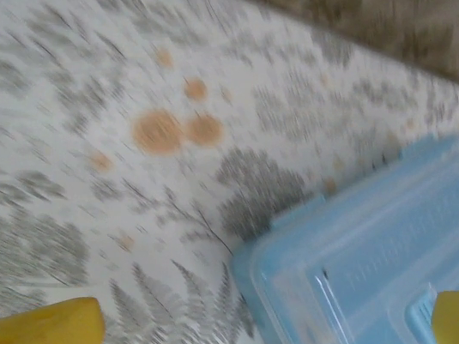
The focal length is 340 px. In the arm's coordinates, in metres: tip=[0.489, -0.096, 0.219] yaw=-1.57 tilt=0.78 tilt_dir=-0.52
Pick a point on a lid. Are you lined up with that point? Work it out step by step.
Lid: at (350, 268)
Spot straight below the gripper: (160, 278)
Offset right in the picture ≈ 0.096 m
Offset up in the picture ≈ 0.008 m
Picture right, in the arm's axes = (cos(yaw), sin(yaw)) = (cos(-1.57), sin(-1.57)) = (0.001, -1.000)
Picture up, in the arm's axes = (-sin(yaw), cos(yaw)) = (1.000, 0.001)
Move = offset right × picture right + offset up × picture up = 0.096 × (0.001, -1.000) + 0.008 × (1.000, 0.001) = (0.008, -0.096) m
Target = tip + move = (0.489, -0.096) + (0.008, -0.096) = (0.497, -0.192) m
Distance to move = √(0.008² + (-0.096)²) = 0.096 m
Lined up (within 0.02 m)? 0.096 ≥ 0.02, so no
